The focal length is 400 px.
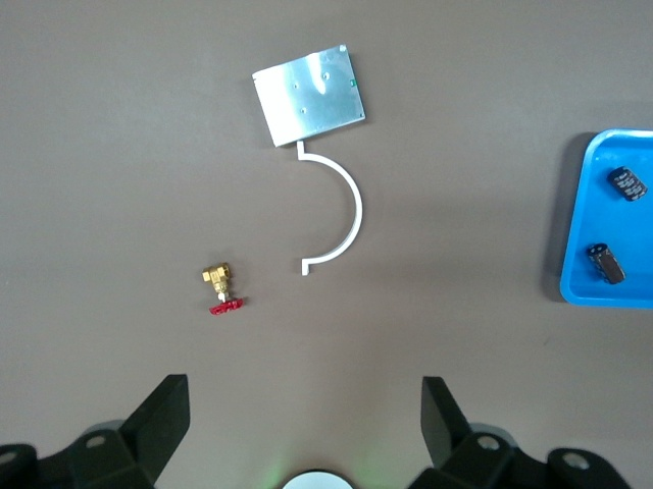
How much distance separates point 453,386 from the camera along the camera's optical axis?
673 millimetres

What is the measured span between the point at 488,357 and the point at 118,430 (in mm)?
647

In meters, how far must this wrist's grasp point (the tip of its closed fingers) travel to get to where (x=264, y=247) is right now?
0.466

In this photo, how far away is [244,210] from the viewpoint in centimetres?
60.3

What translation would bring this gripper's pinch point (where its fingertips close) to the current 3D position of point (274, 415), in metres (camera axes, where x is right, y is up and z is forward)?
(-0.085, -0.227, 0.521)

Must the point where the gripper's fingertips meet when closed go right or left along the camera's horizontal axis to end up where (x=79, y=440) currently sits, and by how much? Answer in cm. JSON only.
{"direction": "left", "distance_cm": 5.7}

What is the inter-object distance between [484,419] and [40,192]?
81.3 centimetres

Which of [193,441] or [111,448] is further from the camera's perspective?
[193,441]

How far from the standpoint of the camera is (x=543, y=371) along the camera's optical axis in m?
0.668

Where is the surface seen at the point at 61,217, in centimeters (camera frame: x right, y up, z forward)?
(-41.3, 4.8, 60.5)

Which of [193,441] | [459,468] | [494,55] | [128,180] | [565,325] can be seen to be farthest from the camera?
[193,441]

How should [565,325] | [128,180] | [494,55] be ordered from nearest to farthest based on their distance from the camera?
[494,55] < [128,180] < [565,325]

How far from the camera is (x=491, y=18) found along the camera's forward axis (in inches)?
21.34

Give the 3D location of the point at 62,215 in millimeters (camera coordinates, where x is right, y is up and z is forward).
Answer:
(-411, 51, 604)

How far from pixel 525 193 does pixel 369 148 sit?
248 mm

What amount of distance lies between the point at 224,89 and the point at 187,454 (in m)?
0.623

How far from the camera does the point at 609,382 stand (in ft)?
2.210

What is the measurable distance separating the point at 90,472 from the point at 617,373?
0.813 m

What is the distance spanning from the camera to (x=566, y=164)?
1.933ft

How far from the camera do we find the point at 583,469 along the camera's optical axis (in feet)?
0.302

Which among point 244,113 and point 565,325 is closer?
point 244,113

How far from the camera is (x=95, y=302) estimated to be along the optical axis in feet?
2.088

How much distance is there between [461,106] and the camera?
569mm

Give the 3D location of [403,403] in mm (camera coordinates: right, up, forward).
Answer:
(127, -268, 681)

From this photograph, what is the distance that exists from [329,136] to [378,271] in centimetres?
22.1

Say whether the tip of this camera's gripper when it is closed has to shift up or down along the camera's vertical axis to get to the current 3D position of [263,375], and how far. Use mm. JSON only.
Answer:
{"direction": "down", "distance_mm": 152}
